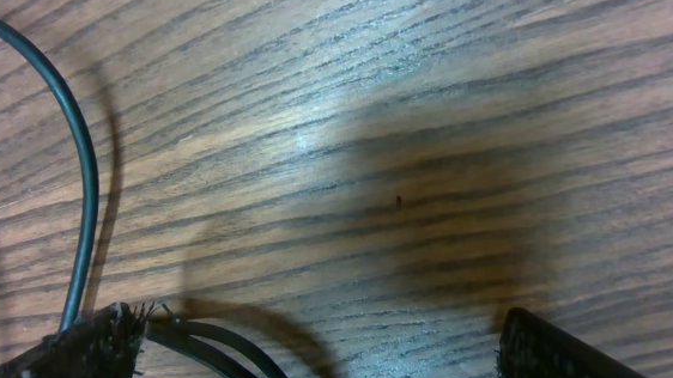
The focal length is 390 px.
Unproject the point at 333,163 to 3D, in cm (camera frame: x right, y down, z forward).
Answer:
(-0.1, -0.7, 10.6)

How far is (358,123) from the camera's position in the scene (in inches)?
4.08

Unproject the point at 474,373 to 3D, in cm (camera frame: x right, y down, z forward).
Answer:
(3.9, 5.2, 10.9)

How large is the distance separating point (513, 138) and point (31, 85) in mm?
142

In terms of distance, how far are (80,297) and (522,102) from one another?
14.5 cm

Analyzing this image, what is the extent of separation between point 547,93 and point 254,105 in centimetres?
7.5

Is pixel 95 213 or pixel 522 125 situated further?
pixel 95 213

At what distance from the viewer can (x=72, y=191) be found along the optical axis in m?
0.120

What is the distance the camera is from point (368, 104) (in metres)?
0.102

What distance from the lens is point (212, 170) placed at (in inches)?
4.41

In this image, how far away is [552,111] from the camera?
96 mm

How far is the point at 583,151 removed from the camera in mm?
96

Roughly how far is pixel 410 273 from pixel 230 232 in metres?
0.053

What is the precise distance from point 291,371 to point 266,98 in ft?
0.267

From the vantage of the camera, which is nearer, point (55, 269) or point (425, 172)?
point (425, 172)

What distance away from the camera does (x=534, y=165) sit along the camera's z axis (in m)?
0.099

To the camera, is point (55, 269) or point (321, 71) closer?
point (321, 71)

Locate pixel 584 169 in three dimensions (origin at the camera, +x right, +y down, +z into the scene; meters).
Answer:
(0.061, -0.005, 0.097)

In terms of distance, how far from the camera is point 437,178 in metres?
0.103

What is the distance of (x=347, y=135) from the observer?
0.105m
